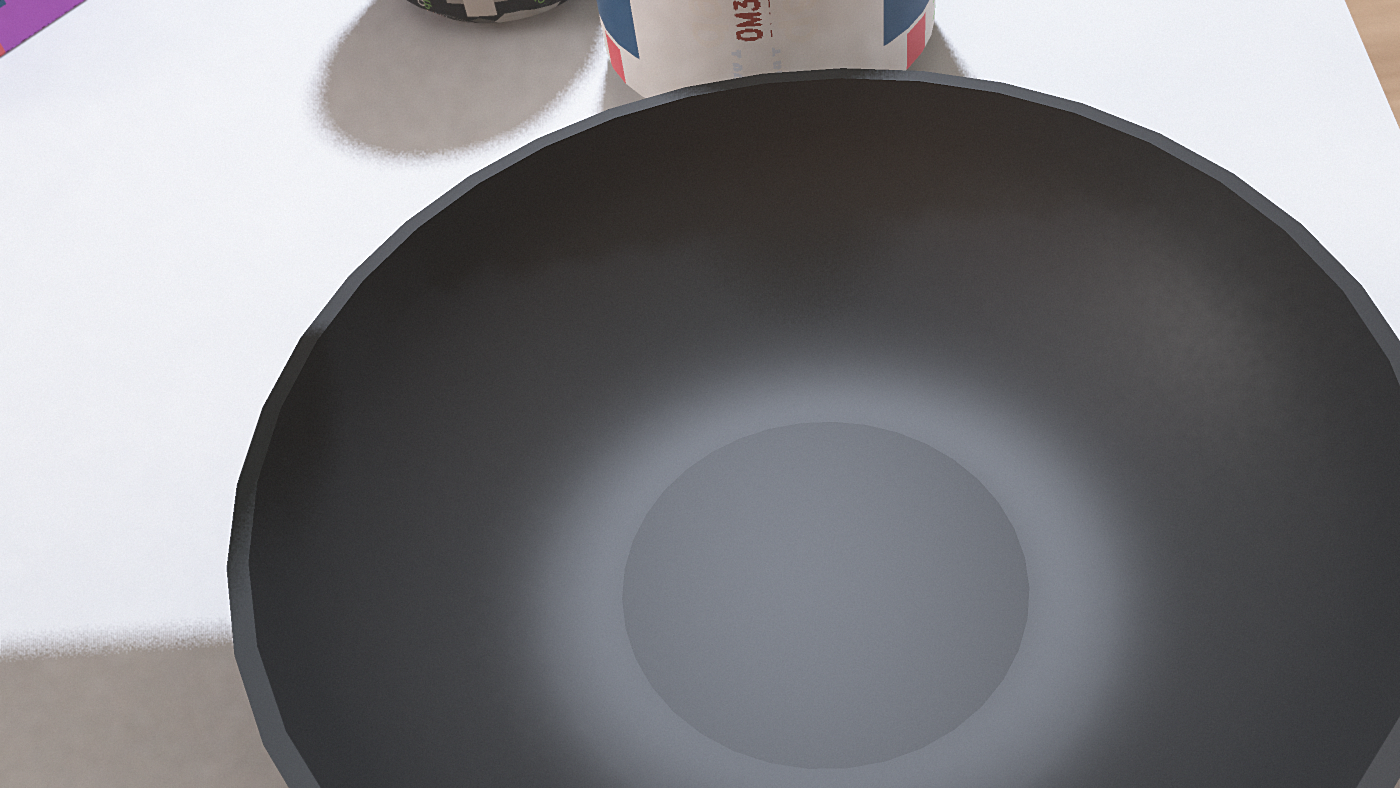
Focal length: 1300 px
Which sits further from the lens, the spot at column 656, row 110 or the spot at column 358, row 726? the spot at column 656, row 110
depth check: the spot at column 961, row 53 beyond the spot at column 1392, row 321? True or false? true
Estimate how far from the lens the bowl at column 832, row 466 is. (in millimeters) 227 millimeters
If I'm looking through this camera, how far away is the spot at column 539, row 316? (in millimeters) 235 millimeters
Estimate the camera's range to the spot at column 33, row 481. (in millimeters) 250 millimeters
What's the depth of the spot at column 153, row 518 in this frame? (in millimeters) 241 millimeters
Estimate, in the real 3D scene, the distance from the spot at column 961, row 53 to the bowl at column 832, row 466. (in millimeters) 128 millimeters
Distance between the spot at column 153, row 518 and the spot at column 1392, row 321 please
(in millimeters) 231 millimeters
